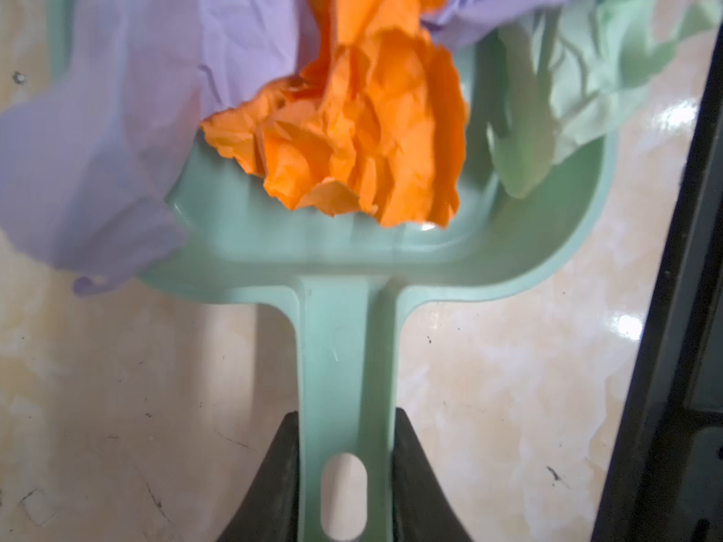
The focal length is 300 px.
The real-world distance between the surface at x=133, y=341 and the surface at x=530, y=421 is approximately 15.5 cm.
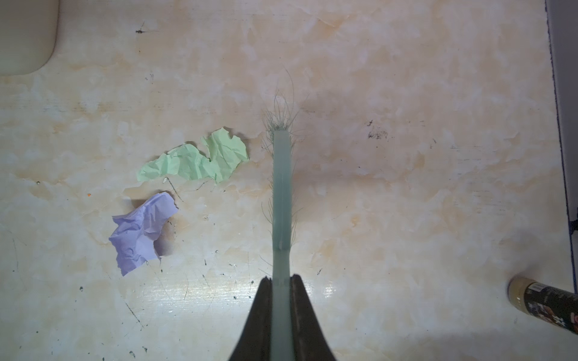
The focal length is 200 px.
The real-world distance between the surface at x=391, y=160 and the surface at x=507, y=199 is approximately 16.3 cm.
